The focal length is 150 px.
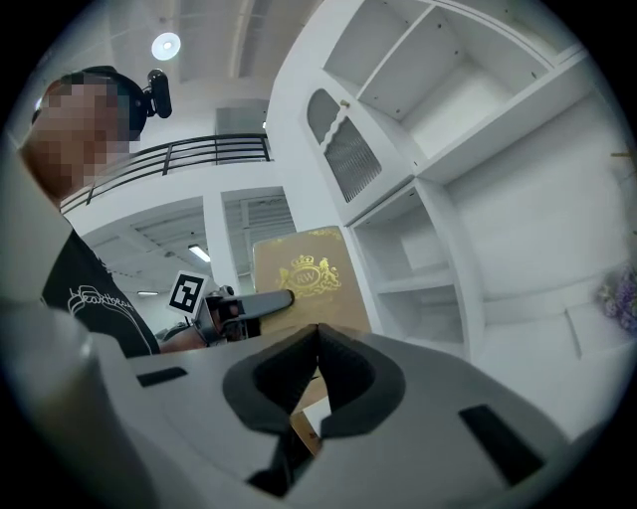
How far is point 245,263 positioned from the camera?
12.368 feet

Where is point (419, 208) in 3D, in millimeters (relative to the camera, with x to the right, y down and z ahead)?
(393, -174, 511)

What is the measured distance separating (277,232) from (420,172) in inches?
131.63

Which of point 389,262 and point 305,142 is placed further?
point 305,142

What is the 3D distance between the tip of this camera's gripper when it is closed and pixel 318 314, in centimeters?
10.5

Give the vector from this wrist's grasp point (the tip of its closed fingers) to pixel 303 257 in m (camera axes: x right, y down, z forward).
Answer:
(-0.018, -0.045, 0.130)

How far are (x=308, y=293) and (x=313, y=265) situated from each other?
43mm

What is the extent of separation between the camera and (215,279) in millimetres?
1233

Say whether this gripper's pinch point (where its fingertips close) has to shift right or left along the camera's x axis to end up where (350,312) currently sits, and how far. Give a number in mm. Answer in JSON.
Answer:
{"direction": "right", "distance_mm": 53}

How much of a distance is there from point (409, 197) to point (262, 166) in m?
2.031

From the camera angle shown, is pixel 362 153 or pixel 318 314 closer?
pixel 318 314

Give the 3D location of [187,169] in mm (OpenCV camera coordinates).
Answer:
(-1871, -1189, 1573)

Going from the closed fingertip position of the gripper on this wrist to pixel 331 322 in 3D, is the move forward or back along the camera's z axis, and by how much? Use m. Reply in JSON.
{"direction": "forward", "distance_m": 0.094}

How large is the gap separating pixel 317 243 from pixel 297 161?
4.738ft

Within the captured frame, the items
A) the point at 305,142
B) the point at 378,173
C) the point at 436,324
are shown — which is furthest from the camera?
the point at 305,142

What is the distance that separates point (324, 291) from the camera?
0.217 metres

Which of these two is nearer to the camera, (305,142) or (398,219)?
(398,219)

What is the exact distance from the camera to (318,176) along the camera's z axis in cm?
110.8

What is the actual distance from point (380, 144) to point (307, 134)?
1.446ft

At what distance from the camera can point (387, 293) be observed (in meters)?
0.505

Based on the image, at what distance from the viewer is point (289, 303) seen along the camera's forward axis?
0.665 ft

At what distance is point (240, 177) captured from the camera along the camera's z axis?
5.352 feet

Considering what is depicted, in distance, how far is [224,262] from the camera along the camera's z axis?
4.309ft

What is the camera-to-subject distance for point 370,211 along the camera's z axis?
439mm

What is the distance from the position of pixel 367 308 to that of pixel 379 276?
19.48 inches

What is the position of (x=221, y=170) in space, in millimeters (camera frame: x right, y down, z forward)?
(-1217, -1030, 1552)

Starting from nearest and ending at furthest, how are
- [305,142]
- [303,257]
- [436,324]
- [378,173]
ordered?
[303,257] < [378,173] < [436,324] < [305,142]
